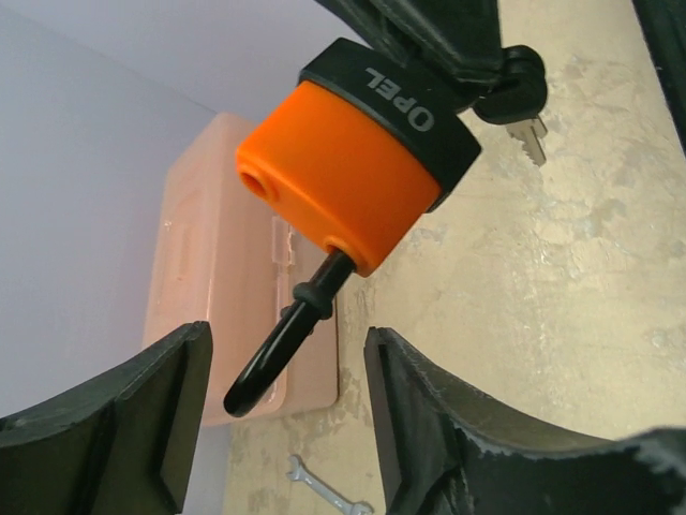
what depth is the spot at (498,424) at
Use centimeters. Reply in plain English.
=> The distance between the lens and the spot at (498,424) is 7.5 cm.
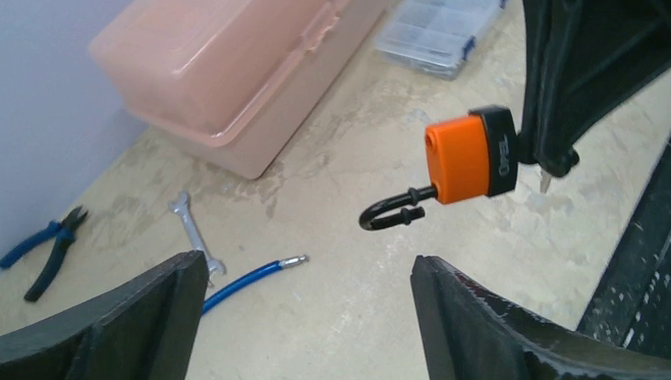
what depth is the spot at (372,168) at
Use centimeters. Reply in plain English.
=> The distance between the lens and the spot at (372,168) is 57.8 cm.
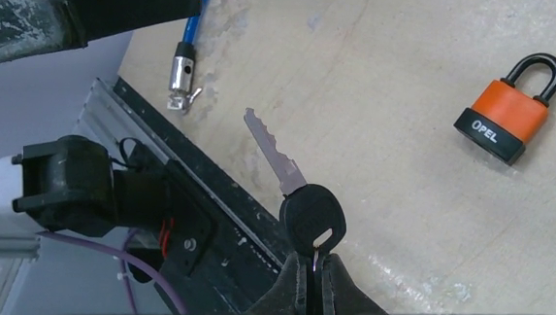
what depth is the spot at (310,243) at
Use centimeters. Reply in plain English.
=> The distance between the lens and the spot at (310,243) is 13.7 cm.
